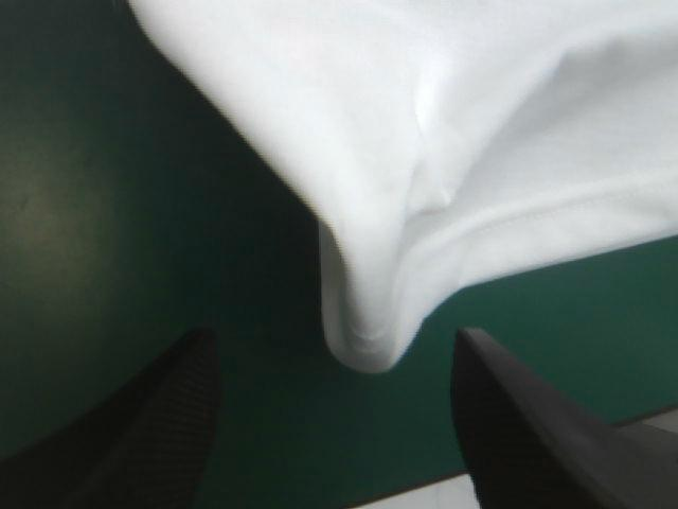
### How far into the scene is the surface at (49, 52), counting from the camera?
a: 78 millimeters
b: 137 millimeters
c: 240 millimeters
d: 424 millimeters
b

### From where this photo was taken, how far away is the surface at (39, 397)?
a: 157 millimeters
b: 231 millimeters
a

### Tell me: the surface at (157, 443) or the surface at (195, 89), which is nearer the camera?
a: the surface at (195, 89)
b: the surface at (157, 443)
b

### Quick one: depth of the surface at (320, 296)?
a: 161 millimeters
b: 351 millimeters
a

